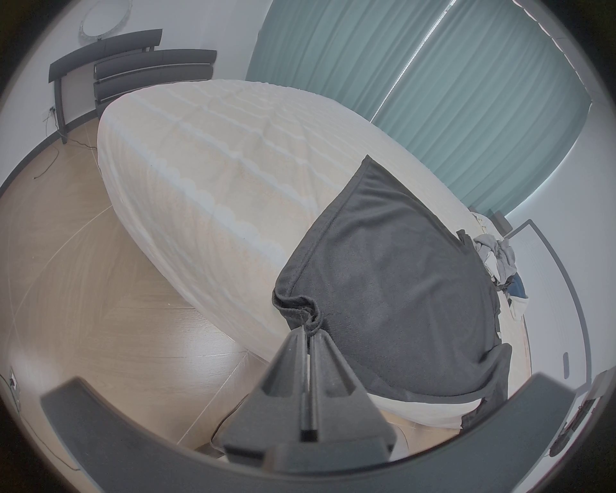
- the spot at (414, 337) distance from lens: 13.4cm
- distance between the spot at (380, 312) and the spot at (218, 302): 19.4cm
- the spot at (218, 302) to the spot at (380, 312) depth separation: 6.2cm
